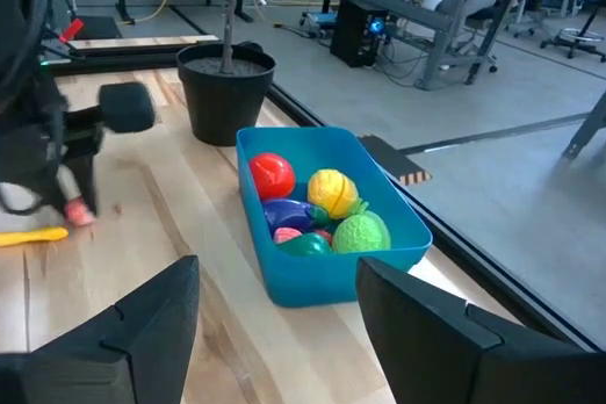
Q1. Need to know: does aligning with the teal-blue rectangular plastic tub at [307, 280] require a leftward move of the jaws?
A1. No.

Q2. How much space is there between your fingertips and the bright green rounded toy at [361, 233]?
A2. 21.7 centimetres.

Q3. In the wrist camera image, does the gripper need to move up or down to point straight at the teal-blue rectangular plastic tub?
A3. Down.

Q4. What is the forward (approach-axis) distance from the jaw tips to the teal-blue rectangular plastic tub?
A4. 14.5 centimetres.

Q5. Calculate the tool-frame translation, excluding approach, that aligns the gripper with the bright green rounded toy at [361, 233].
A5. Right: 8.0 centimetres, down: 7.4 centimetres.

